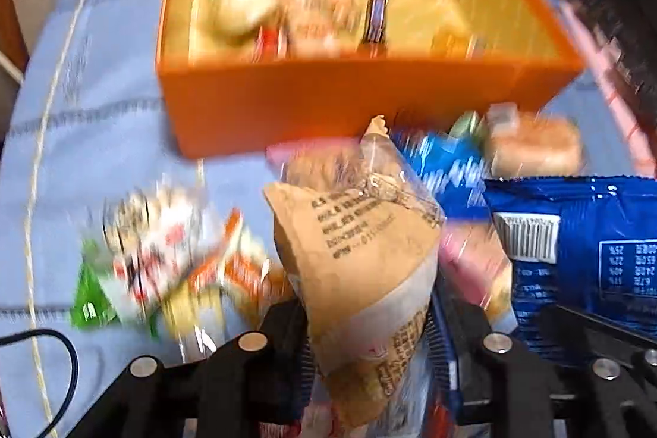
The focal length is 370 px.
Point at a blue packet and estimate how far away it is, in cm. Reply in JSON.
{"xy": [452, 169], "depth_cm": 26.1}
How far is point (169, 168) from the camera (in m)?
0.25
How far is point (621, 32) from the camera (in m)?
0.46
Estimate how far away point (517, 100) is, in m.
0.30
